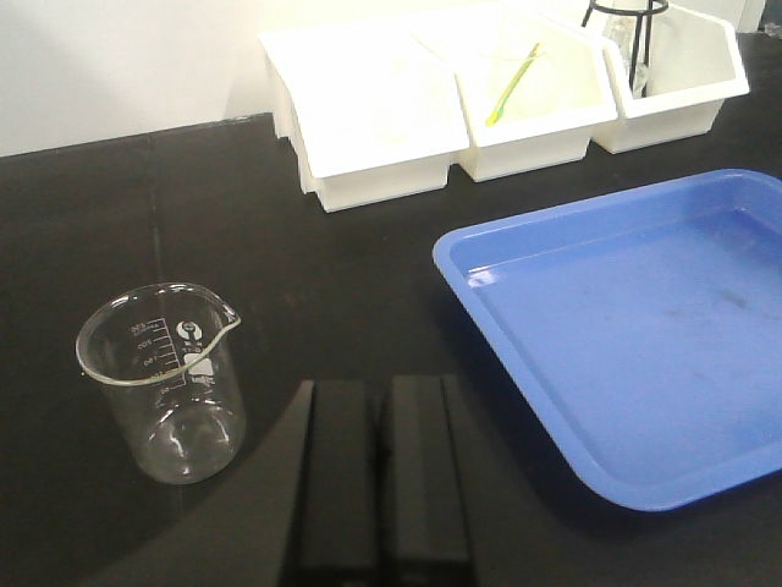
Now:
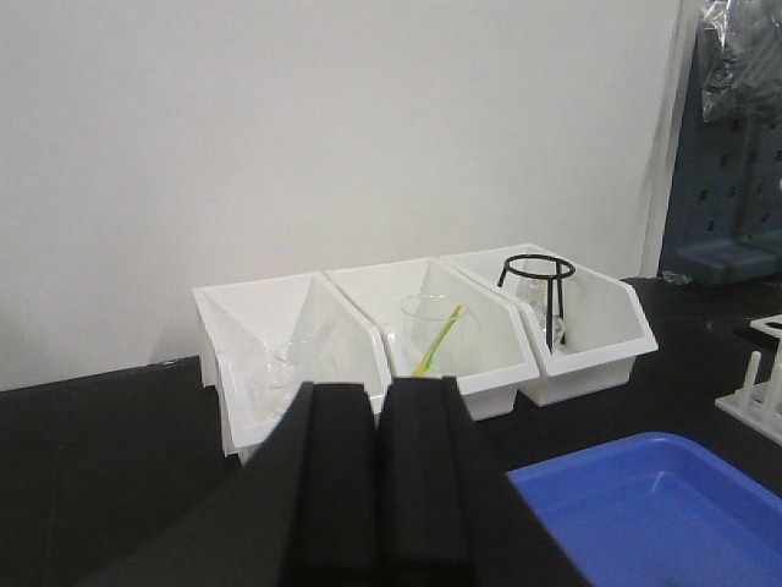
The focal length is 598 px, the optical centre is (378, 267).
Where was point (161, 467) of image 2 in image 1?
[248, 202]
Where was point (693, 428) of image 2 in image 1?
[773, 171]
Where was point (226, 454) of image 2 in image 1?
[305, 192]
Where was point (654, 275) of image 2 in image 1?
[754, 29]
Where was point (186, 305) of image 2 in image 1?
[253, 57]
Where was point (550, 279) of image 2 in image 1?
[639, 15]
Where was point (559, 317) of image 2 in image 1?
[643, 64]
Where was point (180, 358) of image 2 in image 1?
[252, 114]
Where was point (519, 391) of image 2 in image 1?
[593, 139]
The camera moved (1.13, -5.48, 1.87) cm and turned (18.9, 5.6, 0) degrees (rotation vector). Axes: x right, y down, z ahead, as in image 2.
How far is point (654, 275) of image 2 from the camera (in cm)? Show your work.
Same point in image 1: (754, 29)
Lens distortion: small
With the camera's turn undone = (754, 29) rotated by (-18.9, -5.6, 0) degrees = (655, 244)
Shift in y = 244 - 275 = -31 px
Pixels from centre = 244 - 267 = -23 px
Depth = (focal length · move down - pixels from centre · move ahead) / shift = (598 · (-5.48) - (-23) · 1.87) / (-31) = (-3277.04 - (-43.01)) / (-31) = -3234.03 / (-31) = 104.3 cm
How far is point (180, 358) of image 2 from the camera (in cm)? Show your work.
Same point in image 1: (252, 114)
Lens distortion: small
With the camera's turn undone = (252, 114) rotated by (-18.9, -5.6, 0) degrees = (194, 313)
Shift in y = 313 - 358 = -45 px
Pixels from centre = 313 - 267 = 46 px
Depth = (focal length · move down - pixels from centre · move ahead) / shift = (598 · (-5.48) - 46 · 1.87) / (-45) = (-3277.04 - 86.02) / (-45) = -3363.06 / (-45) = 74.7 cm
